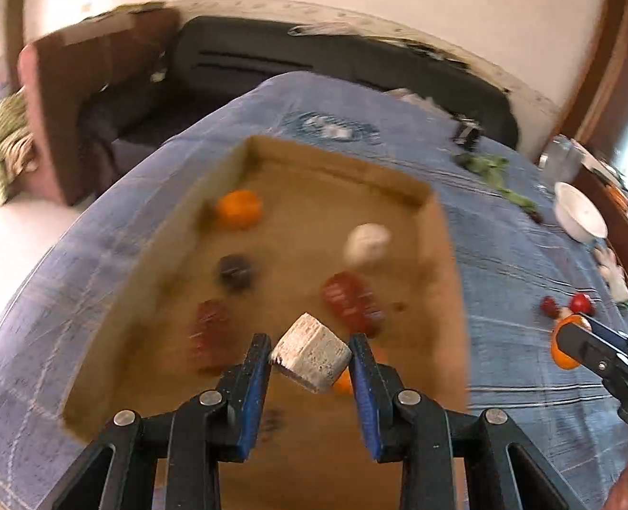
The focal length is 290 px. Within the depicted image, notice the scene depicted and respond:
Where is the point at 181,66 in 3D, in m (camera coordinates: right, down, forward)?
(-0.685, -0.999, 1.190)

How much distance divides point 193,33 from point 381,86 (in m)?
1.019

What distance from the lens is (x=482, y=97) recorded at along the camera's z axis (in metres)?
1.103

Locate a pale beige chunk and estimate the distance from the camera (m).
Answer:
(312, 358), 0.098 m

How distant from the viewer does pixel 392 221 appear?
0.946ft

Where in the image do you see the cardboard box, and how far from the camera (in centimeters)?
(447,278), 21.0 centimeters

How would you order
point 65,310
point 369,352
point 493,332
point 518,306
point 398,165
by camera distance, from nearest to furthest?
point 369,352 → point 65,310 → point 493,332 → point 518,306 → point 398,165

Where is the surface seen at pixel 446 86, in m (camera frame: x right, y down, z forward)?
(0.620, -0.794, 1.114)

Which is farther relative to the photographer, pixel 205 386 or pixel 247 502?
pixel 205 386

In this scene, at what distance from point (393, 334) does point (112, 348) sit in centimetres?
18.3

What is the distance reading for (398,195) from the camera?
301mm

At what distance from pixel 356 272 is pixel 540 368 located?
0.208 m

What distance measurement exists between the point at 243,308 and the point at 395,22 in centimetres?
160.4

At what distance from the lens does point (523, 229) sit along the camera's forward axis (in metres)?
0.356

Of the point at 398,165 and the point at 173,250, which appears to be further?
the point at 398,165

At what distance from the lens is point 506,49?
3.328 feet

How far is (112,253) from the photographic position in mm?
186

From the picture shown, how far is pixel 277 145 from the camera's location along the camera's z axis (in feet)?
0.948

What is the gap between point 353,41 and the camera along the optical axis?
3.584ft
